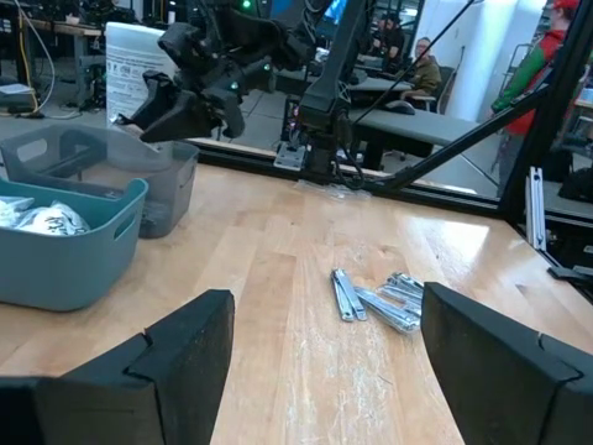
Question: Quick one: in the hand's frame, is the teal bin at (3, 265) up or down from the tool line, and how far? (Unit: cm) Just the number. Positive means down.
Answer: 7.2

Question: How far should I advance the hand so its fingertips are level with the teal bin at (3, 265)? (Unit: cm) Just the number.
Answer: 17.0

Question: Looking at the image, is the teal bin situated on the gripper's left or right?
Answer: left

